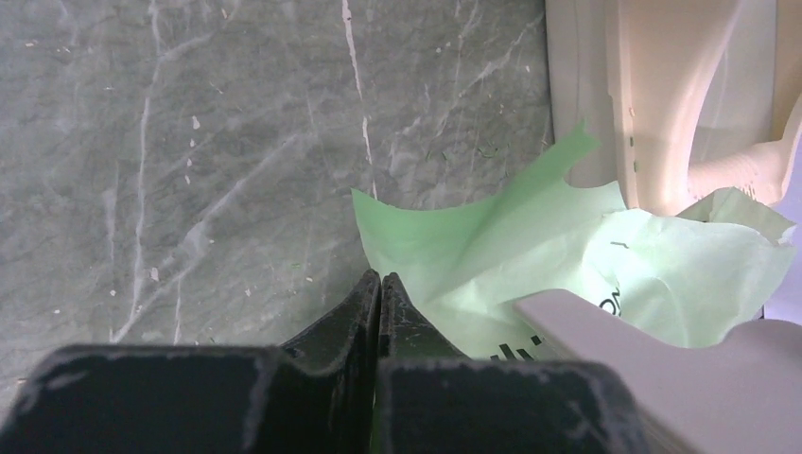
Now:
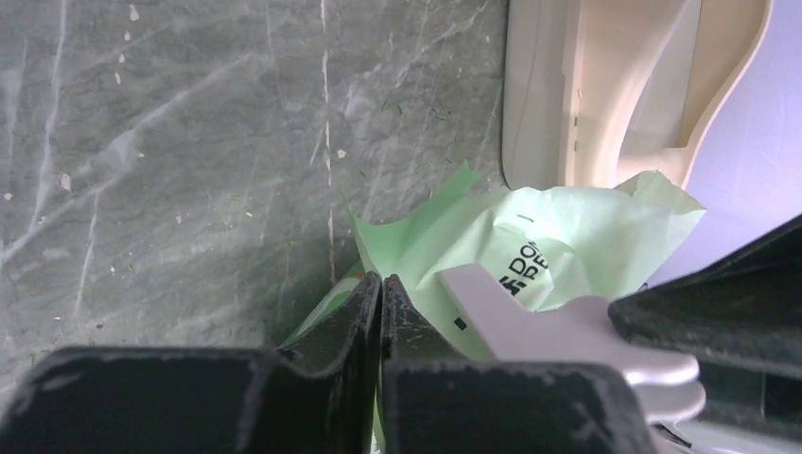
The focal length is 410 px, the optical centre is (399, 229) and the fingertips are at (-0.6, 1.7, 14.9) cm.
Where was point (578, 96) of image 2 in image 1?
[630, 115]
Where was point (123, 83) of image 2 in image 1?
[192, 183]
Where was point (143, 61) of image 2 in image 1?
[206, 161]
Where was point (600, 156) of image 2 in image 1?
[665, 174]
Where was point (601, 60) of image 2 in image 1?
[653, 56]
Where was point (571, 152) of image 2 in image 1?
[631, 174]
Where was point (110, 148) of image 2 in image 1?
[186, 240]
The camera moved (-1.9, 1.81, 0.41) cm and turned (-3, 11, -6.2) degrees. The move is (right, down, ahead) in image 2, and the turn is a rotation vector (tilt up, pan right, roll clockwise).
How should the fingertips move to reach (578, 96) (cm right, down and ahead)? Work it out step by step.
Match in image 1: (630, 115)
Lens distortion: small
Corrected for the turn = (630, 115) rotated by (3, -11, 6.2) degrees = (549, 122)
Disparity in x = 549 − 578 = -29 px
Pixels from centre = 549 − 399 = 150 px
Depth = (focal length × move right − pixels from centre × move ahead) ÷ disparity = (410 × (-1.9) − 150 × 0.41) ÷ (-29) = (-779 − 61.5) ÷ (-29) = -840.5 ÷ (-29) = 29.0 cm
Right of the camera = (x − centre x) × depth ÷ focal length = (578 − 399) × 29.0 ÷ 410 = 12.7 cm
Down from the camera = (y − centre y) × depth ÷ focal length = (96 − 229) × 29.0 ÷ 410 = -9.4 cm
Offset = (right, down, depth) − fingertips = (12.7, -9.4, 29.0) − (-0.6, 1.7, 14.9) = (13.3, -11.1, 14.1) cm
If I closed now, would that point be between the fingertips? no
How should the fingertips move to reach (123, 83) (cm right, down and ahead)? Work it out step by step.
Match in image 1: (192, 183)
Lens distortion: small
Corrected for the turn = (192, 183) rotated by (3, -11, 6.2) degrees = (87, 124)
Disparity in y = 124 − 83 = 41 px
Pixels from centre = 124 − 229 = -105 px
Depth = (focal length × move down − pixels from centre × move ahead) ÷ disparity = (410 × 1.81 − (-105) × 0.41) ÷ 41 = (742.1 − (-43.05)) ÷ 41 = 785.15 ÷ 41 = 19.1 cm
Right of the camera ≈ -13.1 cm
Down from the camera ≈ -6.9 cm
Offset = (right, down, depth) − fingertips = (-13.1, -6.9, 19.1) − (-0.6, 1.7, 14.9) = (-12.5, -8.6, 4.2) cm
If I closed now, would that point be between the fingertips? no
